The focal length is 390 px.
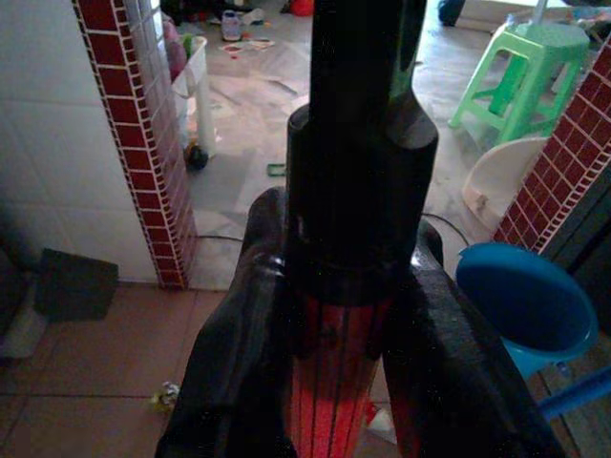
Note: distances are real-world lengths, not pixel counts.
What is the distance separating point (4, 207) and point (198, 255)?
1.486 ft

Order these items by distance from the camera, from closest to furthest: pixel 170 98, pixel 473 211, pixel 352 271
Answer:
pixel 352 271 → pixel 170 98 → pixel 473 211

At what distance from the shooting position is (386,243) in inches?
2.41

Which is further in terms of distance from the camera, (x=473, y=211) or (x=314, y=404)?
(x=473, y=211)

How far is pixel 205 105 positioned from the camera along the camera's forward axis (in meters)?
1.326

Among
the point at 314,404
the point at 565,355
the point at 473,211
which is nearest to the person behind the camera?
the point at 314,404

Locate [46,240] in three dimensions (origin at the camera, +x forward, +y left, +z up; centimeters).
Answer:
(93.1, 63.2, -3.2)

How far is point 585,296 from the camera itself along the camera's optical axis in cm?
79.7

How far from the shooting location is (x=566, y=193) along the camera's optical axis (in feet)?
2.909

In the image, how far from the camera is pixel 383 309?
0.241ft

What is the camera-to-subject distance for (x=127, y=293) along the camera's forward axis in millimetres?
1003

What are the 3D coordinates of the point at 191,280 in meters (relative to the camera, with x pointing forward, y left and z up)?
(1.045, 0.316, -0.141)

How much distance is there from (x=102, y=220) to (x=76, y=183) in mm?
106

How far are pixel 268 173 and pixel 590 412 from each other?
1123 mm

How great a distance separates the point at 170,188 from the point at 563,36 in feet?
5.057

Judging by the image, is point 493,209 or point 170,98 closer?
point 170,98

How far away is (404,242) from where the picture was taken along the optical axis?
6.4cm

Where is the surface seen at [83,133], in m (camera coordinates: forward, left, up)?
(0.718, 0.418, 0.175)

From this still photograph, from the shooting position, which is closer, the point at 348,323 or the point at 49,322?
the point at 348,323

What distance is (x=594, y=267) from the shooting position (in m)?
0.967

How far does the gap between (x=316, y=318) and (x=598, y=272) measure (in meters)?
1.147

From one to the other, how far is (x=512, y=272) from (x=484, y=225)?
0.408m

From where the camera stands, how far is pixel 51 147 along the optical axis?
74.5 centimetres
